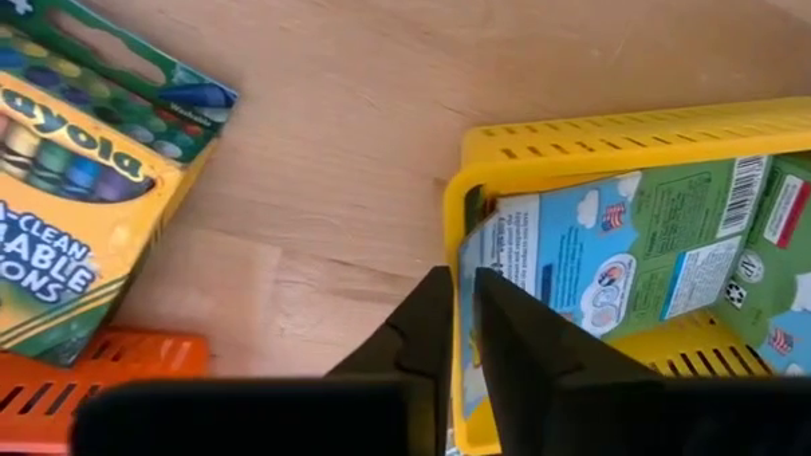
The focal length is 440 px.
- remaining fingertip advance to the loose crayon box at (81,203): 2.3 cm
